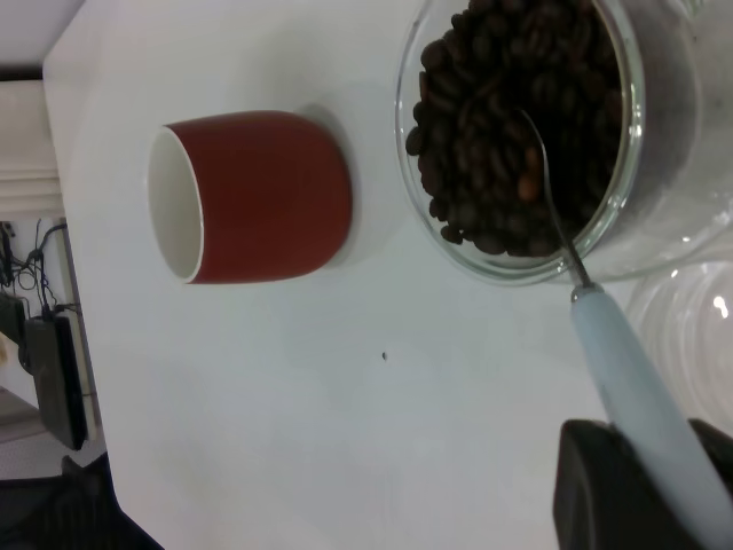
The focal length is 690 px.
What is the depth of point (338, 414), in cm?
43.2
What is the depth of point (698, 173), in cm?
22.1
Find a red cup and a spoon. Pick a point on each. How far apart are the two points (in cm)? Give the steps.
Red cup: pixel (250, 188), depth ≈ 34.1 cm
Spoon: pixel (639, 406), depth ≈ 11.6 cm
Offset in the image plane ≈ 12.0 cm
Depth offset = 34.1 - 11.6 = 22.5 cm
Distance = sqrt(offset in the image plane^2 + depth offset^2) = sqrt(12.0^2 + 22.5^2) = 25.5 cm
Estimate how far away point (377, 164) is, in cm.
35.9
